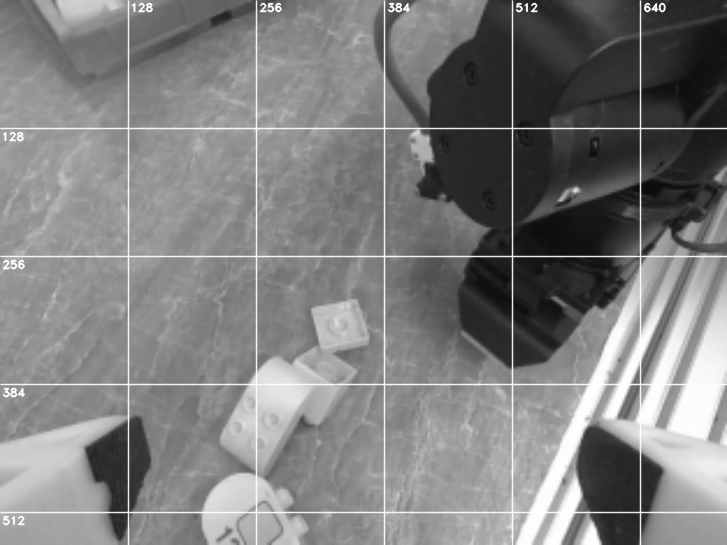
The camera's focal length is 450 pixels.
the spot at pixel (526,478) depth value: 0.265 m
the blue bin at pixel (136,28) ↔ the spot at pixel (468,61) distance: 0.388 m
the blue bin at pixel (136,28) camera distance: 0.399 m
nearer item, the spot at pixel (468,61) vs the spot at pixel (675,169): the spot at pixel (468,61)
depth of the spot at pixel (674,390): 0.290 m
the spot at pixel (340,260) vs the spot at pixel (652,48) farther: the spot at pixel (340,260)
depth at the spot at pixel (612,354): 0.302 m
